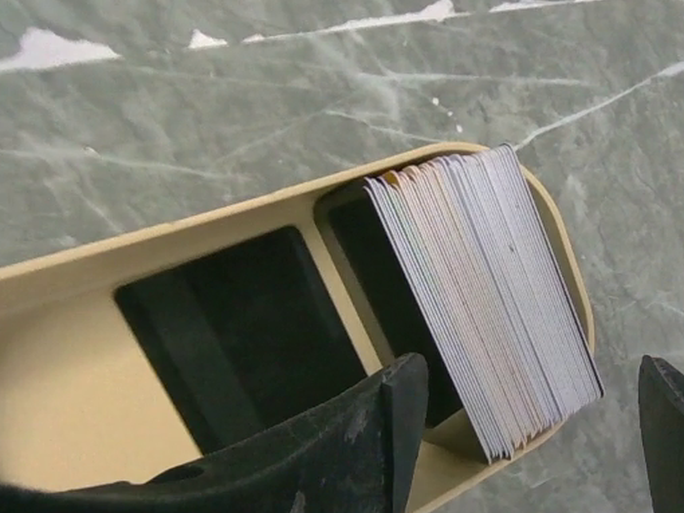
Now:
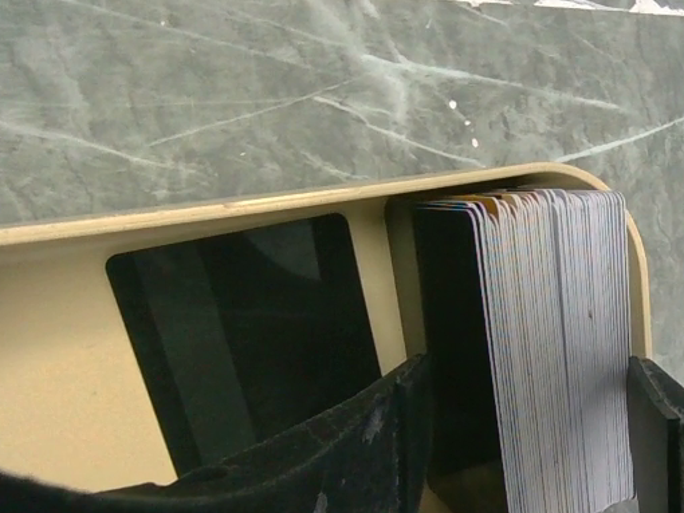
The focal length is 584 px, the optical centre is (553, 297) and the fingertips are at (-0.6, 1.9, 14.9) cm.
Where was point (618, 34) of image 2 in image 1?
[568, 22]
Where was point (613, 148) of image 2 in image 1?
[582, 116]
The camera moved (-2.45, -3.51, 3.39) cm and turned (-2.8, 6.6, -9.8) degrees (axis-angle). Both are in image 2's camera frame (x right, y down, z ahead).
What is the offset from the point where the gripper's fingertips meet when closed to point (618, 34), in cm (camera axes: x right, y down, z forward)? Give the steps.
Same point in image 1: (568, 22)
Lens distortion: small
Corrected for the turn = (568, 22) rotated by (2.8, -6.6, 9.8) degrees = (551, -12)
Disparity in x = 551 - 618 = -67 px
Pixels from centre = 551 - 553 = -2 px
Depth = (focal length * move right - pixels from centre * move ahead) / disparity = (584 * (-2.45) - (-2) * 3.39) / (-67) = (-1430.8 - (-6.78)) / (-67) = -1424.02 / (-67) = 21.3 cm
Right of the camera = (x - centre x) * depth / focal length = (618 - 553) * 21.3 / 584 = 2.4 cm
Down from the camera = (y - centre y) * depth / focal length = (34 - 297) * 21.3 / 584 = -9.6 cm
From the fingertips = (right, down, depth) - fingertips = (2.4, -9.6, 21.3) - (-0.6, 1.9, 14.9) = (3.0, -11.5, 6.4) cm
Would closing now pinch that exact spot? no
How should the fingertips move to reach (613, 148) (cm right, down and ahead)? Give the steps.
Same point in image 1: (582, 116)
Lens distortion: small
Corrected for the turn = (582, 116) rotated by (2.8, -6.6, 9.8) degrees = (548, 87)
Disparity in x = 548 - 613 = -65 px
Pixels from centre = 548 - 553 = -5 px
Depth = (focal length * move right - pixels from centre * move ahead) / disparity = (584 * (-2.45) - (-5) * 3.39) / (-65) = (-1430.8 - (-16.95)) / (-65) = -1413.85 / (-65) = 21.8 cm
Right of the camera = (x - centre x) * depth / focal length = (613 - 553) * 21.8 / 584 = 2.2 cm
Down from the camera = (y - centre y) * depth / focal length = (148 - 297) * 21.8 / 584 = -5.6 cm
From the fingertips = (right, down, depth) - fingertips = (2.2, -5.6, 21.8) - (-0.6, 1.9, 14.9) = (2.8, -7.5, 6.9) cm
Would closing now pinch that exact spot? no
